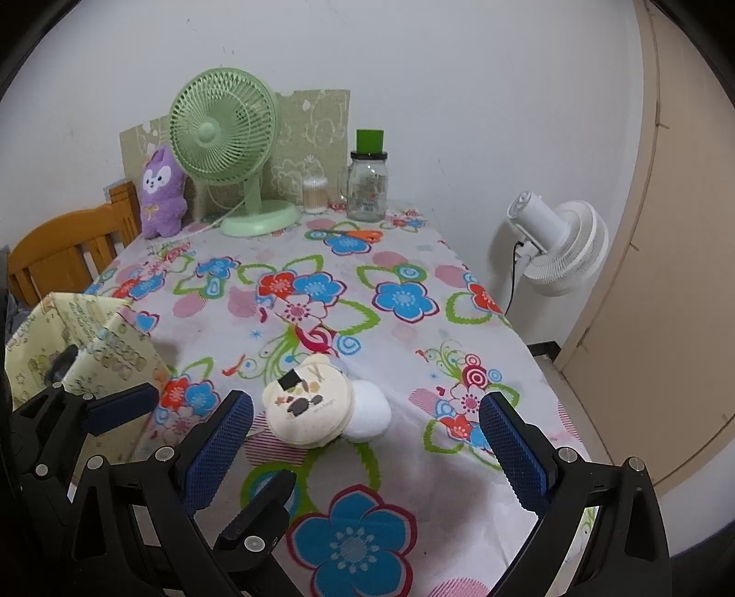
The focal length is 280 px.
**Report the depth value at point (564, 160). Use centimeters.**
Somewhere near 60.4 cm.

**What's the distance to point (227, 247) from the camera position (centimeters)?**
It's 45.4 cm away.

**How much farther from the camera is point (297, 498) than point (189, 521) (centimeters)?**
Roughly 12.1 cm farther from the camera.

**Which one is closer up, point (595, 371) or point (381, 128)?**
I'd say point (381, 128).

**What's the camera depth reading for point (499, 331) (centimeters)?**
Maybe 30.6 cm.

